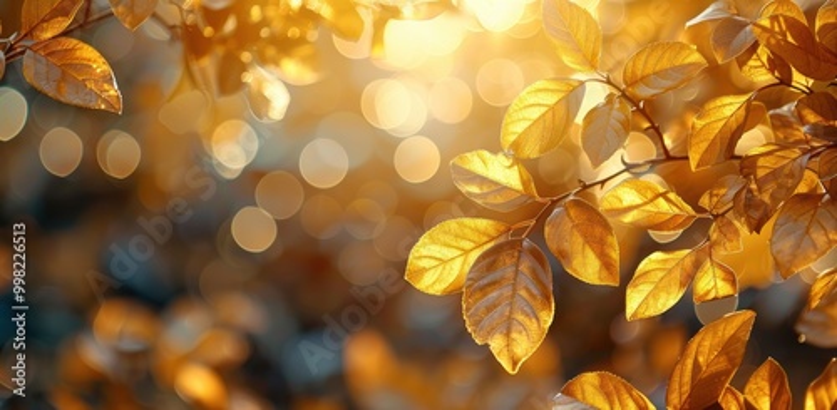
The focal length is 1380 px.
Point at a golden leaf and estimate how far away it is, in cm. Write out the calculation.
Position in the image: (509, 300)
Endpoints: (506, 370), (513, 240)
Size in pixels = √((513 - 506)² + (370 - 240)²) = 130 px
Physical size ≈ 6.2 cm
Distance from the camera = focal length · physical size / size in pixels = 1380 · 6.2 / 130 = 65.8 cm
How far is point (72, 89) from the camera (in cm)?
66.1
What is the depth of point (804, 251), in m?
0.641
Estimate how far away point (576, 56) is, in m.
0.670
